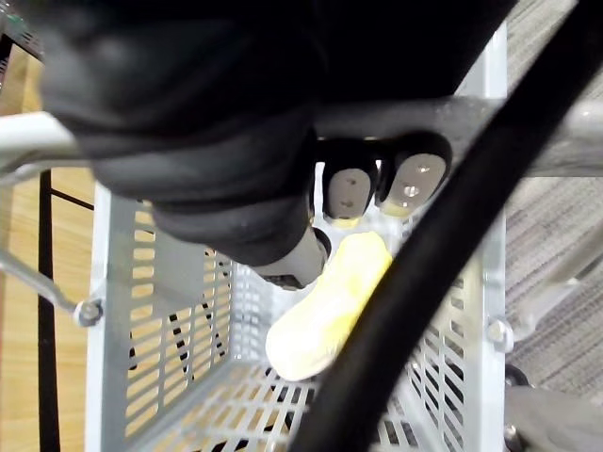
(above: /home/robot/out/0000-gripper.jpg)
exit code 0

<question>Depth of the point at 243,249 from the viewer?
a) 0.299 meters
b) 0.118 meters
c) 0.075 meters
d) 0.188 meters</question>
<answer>c</answer>
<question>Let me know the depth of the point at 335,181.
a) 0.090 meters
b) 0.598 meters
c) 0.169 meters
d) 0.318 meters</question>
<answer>a</answer>
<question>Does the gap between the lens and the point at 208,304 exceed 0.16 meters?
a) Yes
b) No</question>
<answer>a</answer>
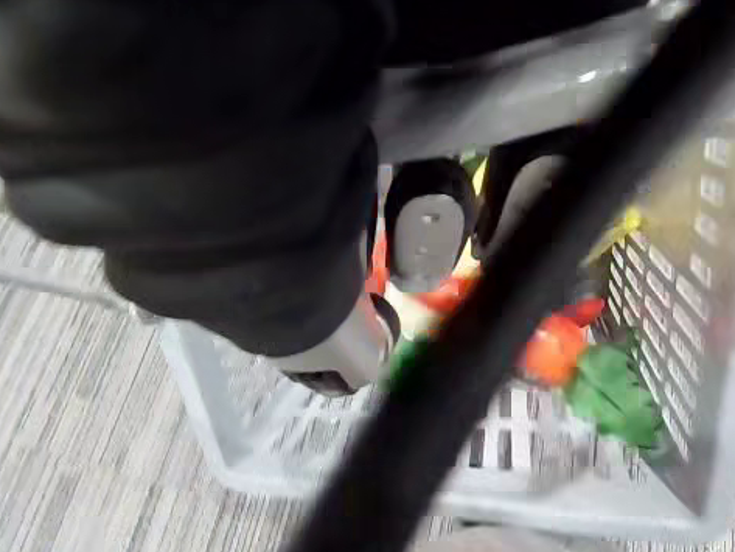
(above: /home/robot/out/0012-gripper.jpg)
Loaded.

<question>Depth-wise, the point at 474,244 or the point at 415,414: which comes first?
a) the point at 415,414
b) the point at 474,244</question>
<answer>a</answer>
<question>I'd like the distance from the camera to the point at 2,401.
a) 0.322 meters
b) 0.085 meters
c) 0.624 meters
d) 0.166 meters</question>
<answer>c</answer>
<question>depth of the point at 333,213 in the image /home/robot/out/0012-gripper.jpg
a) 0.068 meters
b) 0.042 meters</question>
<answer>a</answer>
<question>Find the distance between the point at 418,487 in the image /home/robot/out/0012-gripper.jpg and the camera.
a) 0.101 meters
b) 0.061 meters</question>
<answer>b</answer>
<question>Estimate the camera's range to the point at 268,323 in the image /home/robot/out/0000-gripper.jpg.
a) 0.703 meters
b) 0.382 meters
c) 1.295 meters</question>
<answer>b</answer>
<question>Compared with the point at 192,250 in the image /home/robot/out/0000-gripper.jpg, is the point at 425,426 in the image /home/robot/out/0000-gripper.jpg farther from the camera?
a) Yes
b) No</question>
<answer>b</answer>
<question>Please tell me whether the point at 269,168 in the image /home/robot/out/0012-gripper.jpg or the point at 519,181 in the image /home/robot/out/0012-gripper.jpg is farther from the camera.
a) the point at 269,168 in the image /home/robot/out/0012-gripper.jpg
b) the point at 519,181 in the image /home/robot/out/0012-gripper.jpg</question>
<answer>b</answer>
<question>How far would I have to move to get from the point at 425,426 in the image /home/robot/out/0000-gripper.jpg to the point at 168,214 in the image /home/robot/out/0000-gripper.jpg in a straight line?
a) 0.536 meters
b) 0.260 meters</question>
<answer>b</answer>
